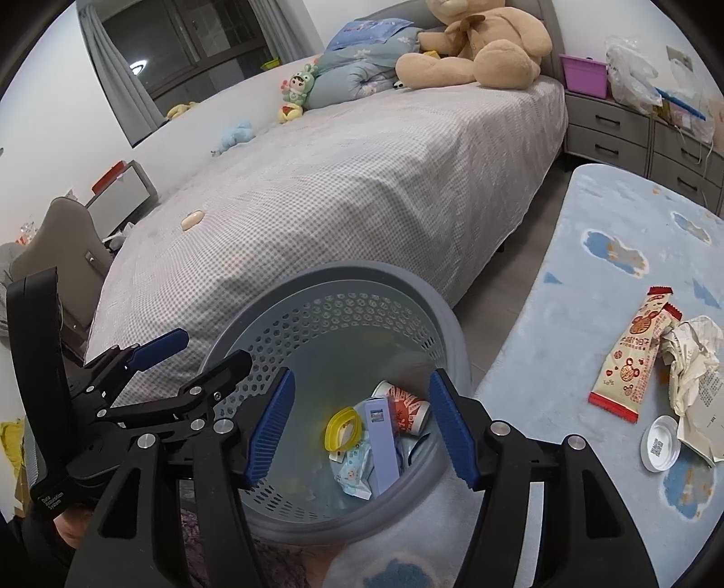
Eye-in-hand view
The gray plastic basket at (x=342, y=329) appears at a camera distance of 13.8 inches.
